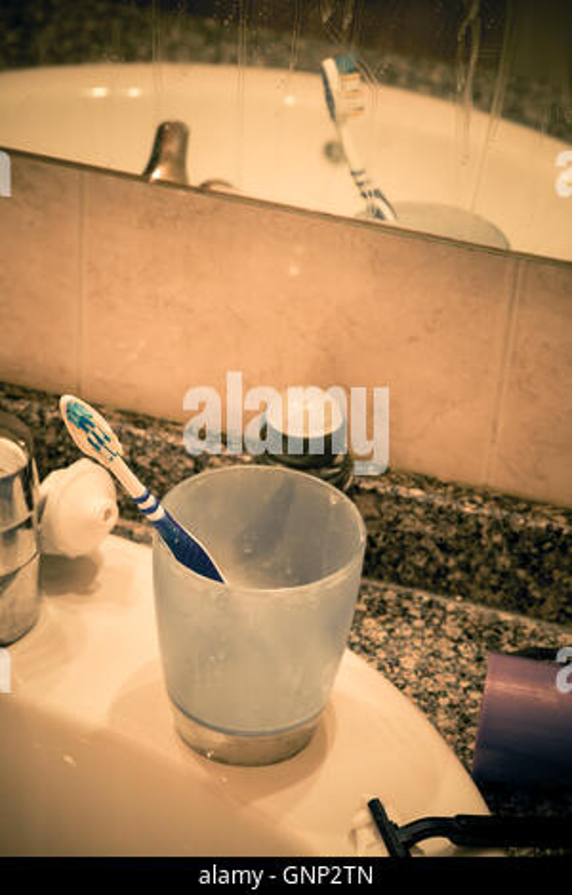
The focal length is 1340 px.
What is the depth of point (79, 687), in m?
0.599
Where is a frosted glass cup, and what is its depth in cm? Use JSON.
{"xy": [260, 607], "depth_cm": 52.9}
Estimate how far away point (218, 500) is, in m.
0.591
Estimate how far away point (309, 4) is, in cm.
59.1
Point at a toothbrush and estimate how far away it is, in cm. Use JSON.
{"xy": [134, 487], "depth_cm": 54.8}
